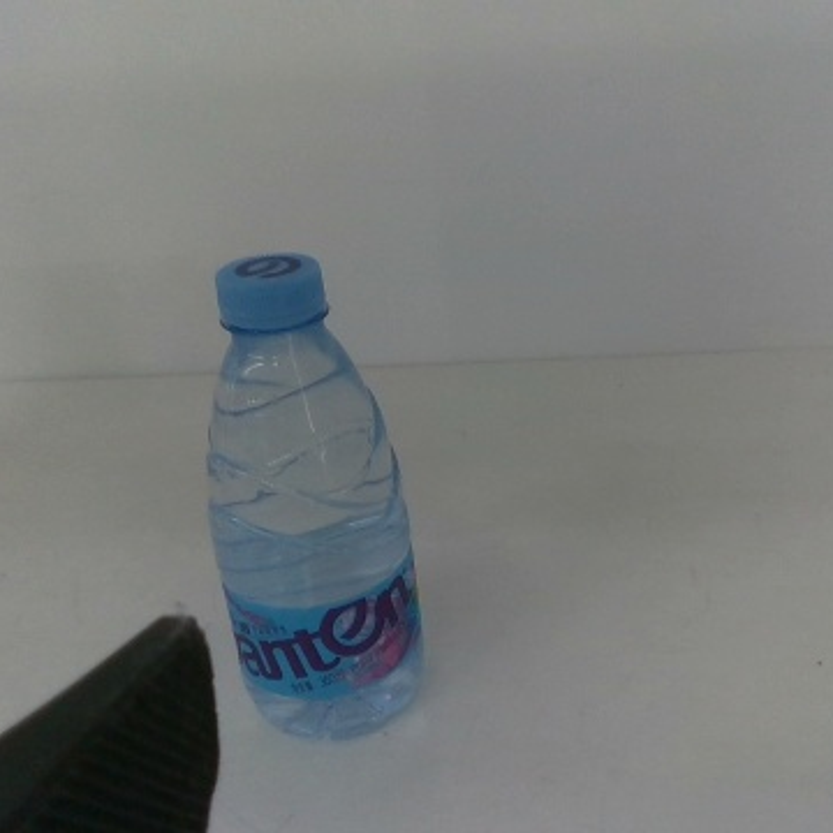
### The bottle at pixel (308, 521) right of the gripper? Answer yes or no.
No.

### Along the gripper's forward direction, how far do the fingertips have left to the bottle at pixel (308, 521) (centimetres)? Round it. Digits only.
19

